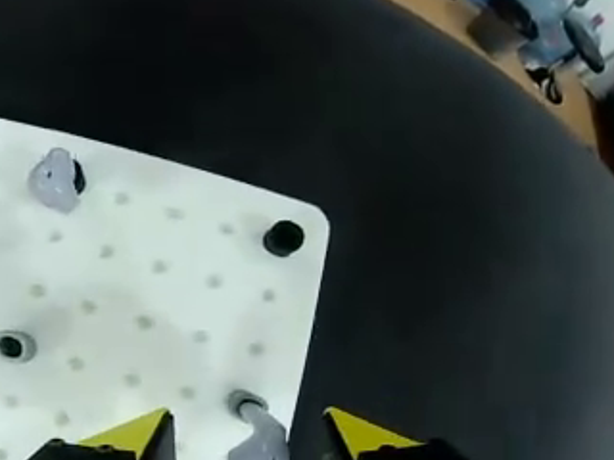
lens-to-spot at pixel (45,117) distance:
5.3 inches
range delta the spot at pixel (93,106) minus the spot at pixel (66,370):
1.3 inches
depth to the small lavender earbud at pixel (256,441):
4.0 inches
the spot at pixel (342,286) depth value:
6.5 inches
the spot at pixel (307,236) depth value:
6.3 inches
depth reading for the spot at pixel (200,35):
6.9 inches
